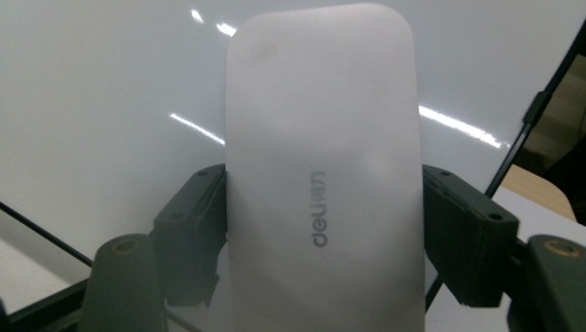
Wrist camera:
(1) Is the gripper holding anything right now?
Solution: Yes, its dark jaws are on either side of a pale, rounded rectangular object.
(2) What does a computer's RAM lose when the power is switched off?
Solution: The data stored in it
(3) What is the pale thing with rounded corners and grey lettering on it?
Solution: It looks like a whiteboard eraser, though only its smooth, pale back is showing.
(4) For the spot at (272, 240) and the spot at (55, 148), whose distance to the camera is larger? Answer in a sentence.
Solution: The spot at (55, 148) lies farther out.
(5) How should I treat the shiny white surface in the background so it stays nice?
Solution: Wipe it gently with something soft and keep hard or sharp edges from scraping it.
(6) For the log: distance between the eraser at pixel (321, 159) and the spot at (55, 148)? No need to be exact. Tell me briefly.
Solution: Just about 5 in.
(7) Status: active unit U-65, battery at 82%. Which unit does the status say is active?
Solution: U-65
